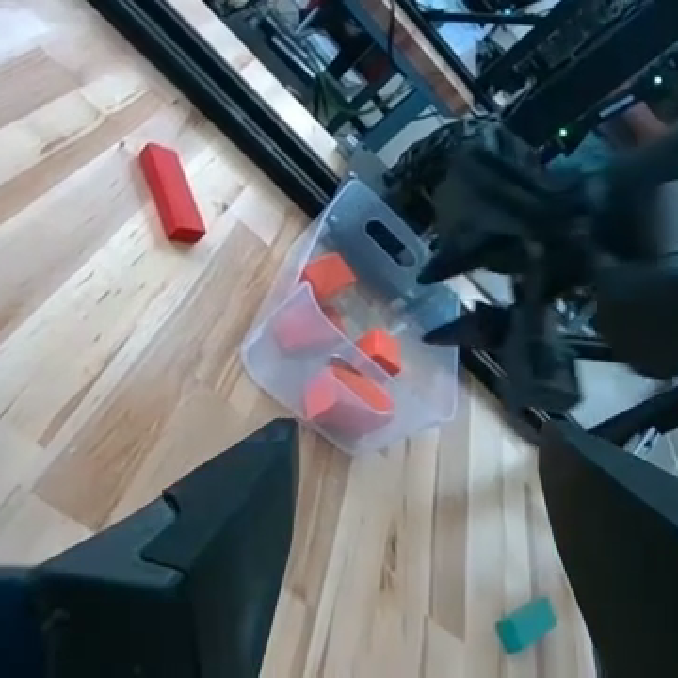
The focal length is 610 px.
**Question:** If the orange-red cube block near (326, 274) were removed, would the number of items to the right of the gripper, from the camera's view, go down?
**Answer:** no

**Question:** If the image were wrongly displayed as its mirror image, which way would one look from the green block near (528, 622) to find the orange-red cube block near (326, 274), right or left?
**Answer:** right

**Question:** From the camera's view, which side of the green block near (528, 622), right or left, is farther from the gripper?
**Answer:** right

